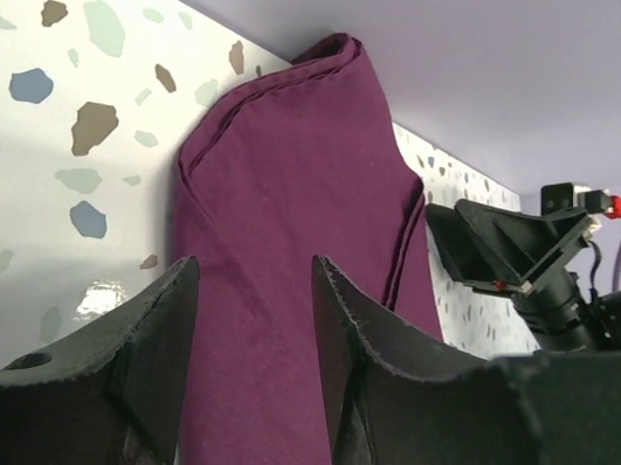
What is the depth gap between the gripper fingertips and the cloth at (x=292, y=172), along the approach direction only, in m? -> 0.098 metres
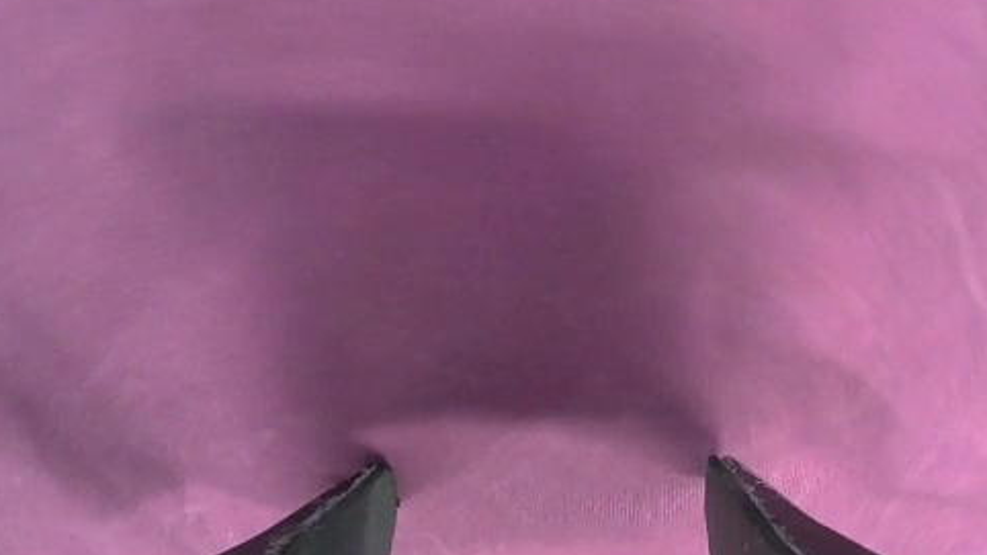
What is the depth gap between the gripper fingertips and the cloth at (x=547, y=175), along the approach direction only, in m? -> 0.006 metres
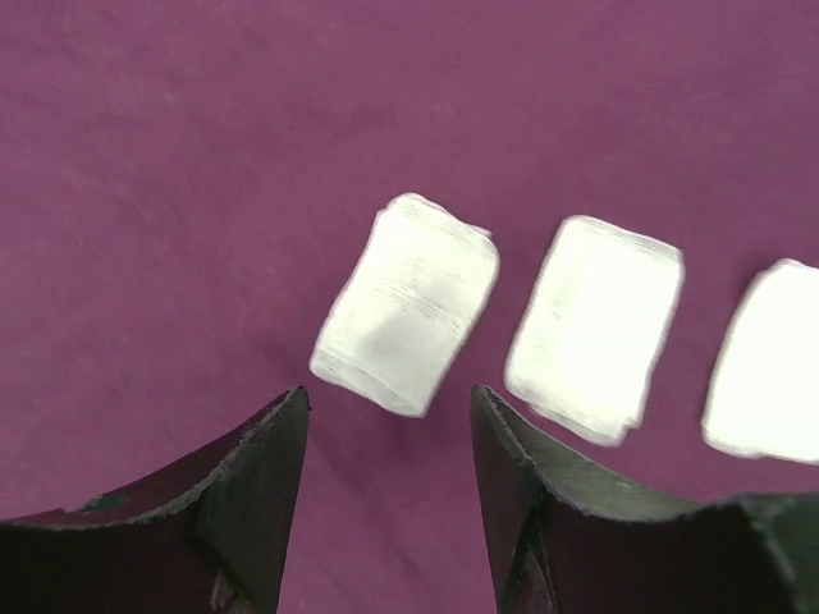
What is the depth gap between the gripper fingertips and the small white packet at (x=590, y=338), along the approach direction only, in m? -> 0.033 metres
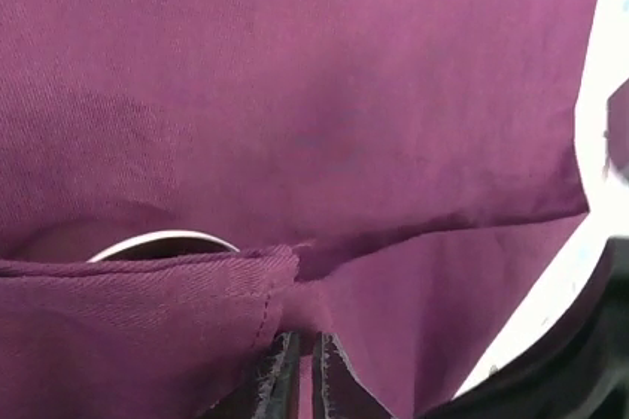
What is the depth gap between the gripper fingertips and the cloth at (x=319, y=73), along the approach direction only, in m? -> 0.087 metres
